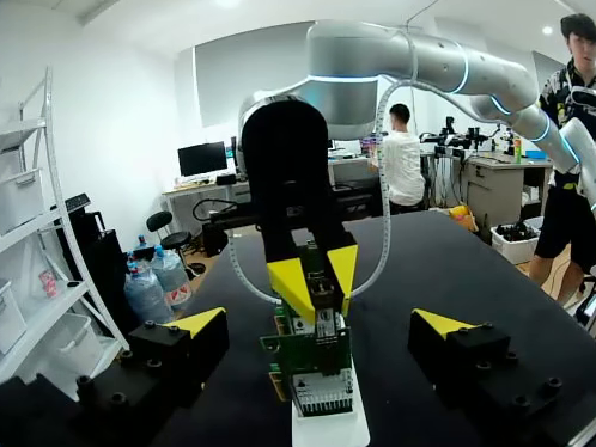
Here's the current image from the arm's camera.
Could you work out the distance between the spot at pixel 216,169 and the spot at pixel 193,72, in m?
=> 1.440
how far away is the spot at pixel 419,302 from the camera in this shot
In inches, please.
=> 14.6
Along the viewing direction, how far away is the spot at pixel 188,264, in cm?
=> 242.5
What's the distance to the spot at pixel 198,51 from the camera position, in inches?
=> 102.7
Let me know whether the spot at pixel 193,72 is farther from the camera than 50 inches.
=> yep
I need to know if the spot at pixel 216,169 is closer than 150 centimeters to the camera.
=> nope
